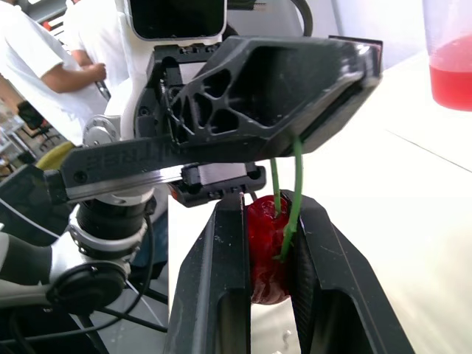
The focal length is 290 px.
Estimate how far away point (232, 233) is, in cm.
6.6
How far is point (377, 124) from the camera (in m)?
0.476
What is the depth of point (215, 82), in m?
0.069
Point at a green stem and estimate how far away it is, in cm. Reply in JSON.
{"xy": [290, 228], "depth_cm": 7.1}
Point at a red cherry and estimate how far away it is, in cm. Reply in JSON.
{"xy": [269, 273], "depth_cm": 7.3}
